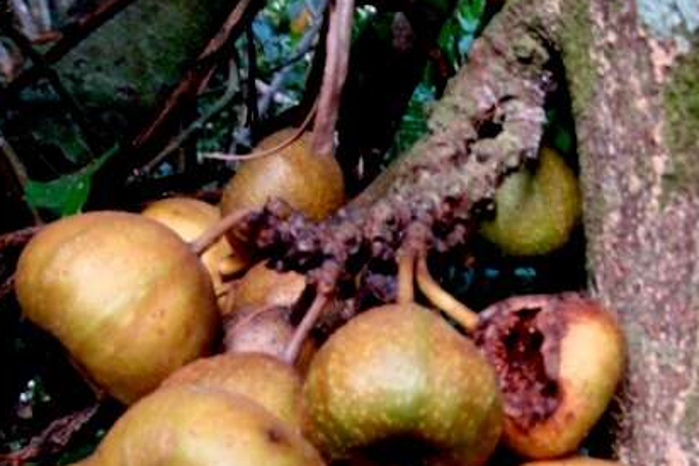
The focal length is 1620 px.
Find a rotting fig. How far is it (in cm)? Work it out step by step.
Location: (551, 368)
Edges: (551, 296), (553, 456)
Apparent size = sqrt((553 - 551)^2 + (456 - 296)^2) = 160 px
Physical size ≈ 3.3 cm
Depth = focal length * physical size / apparent size = 1620 * 3.3 / 160 = 33.4 cm
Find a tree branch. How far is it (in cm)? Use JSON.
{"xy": [449, 152], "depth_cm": 38.4}
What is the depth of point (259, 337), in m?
0.367
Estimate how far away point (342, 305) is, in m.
0.370
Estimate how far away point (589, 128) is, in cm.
36.1
